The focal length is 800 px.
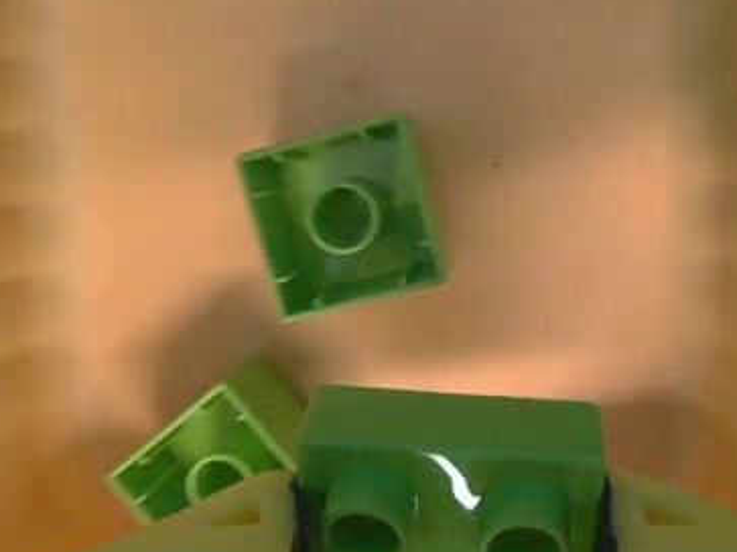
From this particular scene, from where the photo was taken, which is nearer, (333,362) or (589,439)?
(589,439)

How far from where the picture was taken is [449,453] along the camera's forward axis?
0.08 meters

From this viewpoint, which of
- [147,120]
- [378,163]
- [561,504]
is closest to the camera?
[561,504]

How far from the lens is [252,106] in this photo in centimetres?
16.7

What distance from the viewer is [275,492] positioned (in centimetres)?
8.7

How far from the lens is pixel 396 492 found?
8.1 cm

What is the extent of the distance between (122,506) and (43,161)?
0.08 m

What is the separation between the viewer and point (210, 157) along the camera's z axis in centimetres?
17.0

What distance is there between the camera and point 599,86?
0.15 m

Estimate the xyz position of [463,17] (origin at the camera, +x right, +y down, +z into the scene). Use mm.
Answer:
(19, -52, 156)

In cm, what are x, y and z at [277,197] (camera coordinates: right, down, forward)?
(-1.7, -1.5, 14.8)

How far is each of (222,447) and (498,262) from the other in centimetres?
6.5

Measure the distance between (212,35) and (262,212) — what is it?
4.5cm

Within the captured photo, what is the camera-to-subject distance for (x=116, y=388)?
0.592 ft

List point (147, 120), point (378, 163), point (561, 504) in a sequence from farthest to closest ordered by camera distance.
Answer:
1. point (147, 120)
2. point (378, 163)
3. point (561, 504)

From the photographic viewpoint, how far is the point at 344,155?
147 millimetres

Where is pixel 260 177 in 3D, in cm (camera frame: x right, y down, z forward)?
(-1.9, -1.8, 14.7)

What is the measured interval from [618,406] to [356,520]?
9.4 cm

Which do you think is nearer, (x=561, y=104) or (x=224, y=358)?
(x=561, y=104)

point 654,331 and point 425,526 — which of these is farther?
point 654,331

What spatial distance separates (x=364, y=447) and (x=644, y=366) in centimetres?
9.7

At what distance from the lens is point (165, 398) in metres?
0.18

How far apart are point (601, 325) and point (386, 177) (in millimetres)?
55
